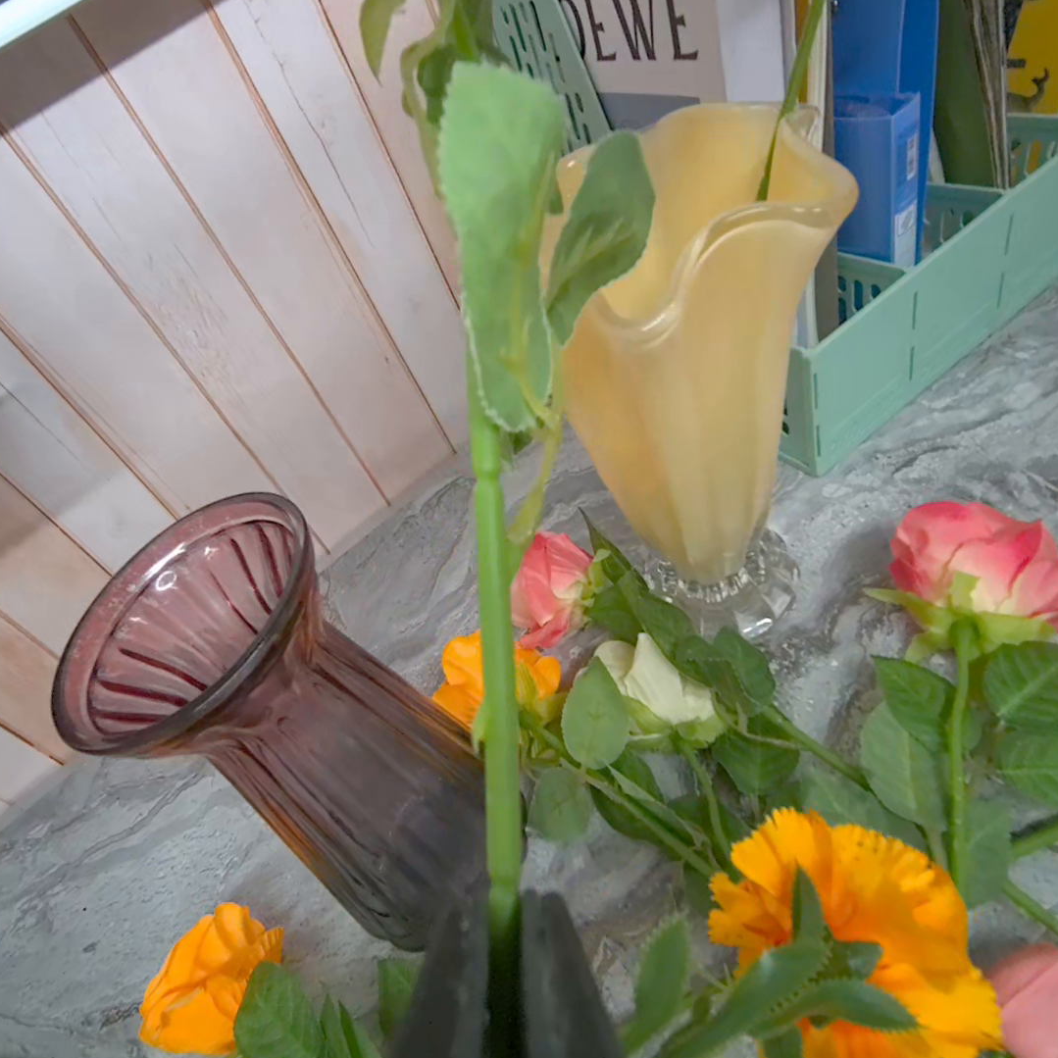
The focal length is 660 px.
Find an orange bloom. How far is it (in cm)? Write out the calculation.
Pixel: (196, 994)
Endpoints: (166, 960), (242, 999)
Span in pixels = √((242 - 166)² + (999 - 960)²) = 85 px
True span ≈ 4.1 cm
Distance from the camera = focal length × true span / span in pixels = 660 × 4.1 / 85 = 31.8 cm
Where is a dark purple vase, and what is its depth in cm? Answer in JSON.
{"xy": [261, 656], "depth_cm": 18.7}
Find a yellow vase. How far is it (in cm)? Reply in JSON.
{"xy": [686, 332], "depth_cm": 20.9}
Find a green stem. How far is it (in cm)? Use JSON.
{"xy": [1026, 905], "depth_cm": 25.0}
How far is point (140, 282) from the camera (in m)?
0.44
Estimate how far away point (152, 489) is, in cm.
49.8
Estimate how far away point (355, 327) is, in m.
0.53
